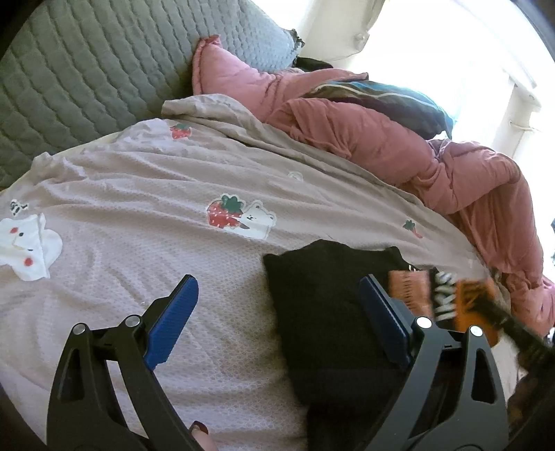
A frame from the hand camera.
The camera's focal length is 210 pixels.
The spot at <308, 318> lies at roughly 174 millimeters from the camera.
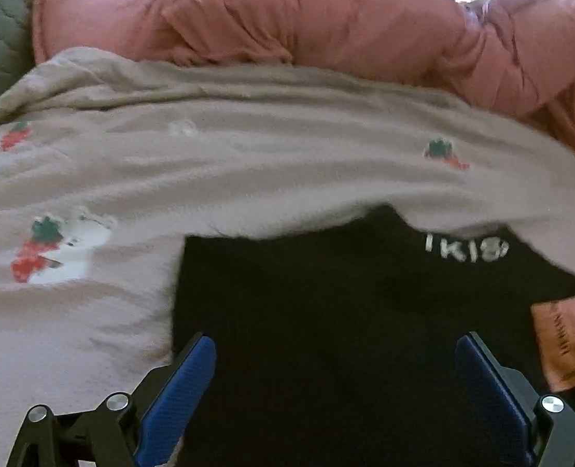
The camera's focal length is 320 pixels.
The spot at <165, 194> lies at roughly 254 millimeters from the camera.
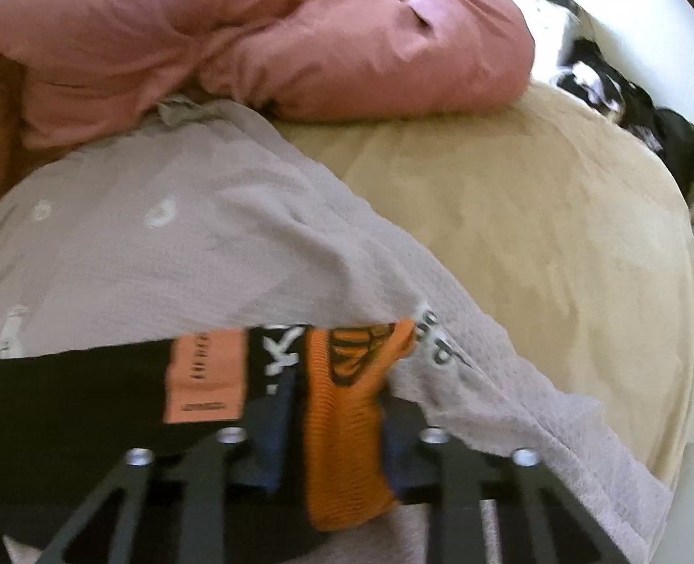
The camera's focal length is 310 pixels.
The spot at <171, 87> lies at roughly 289 millimeters from the camera.
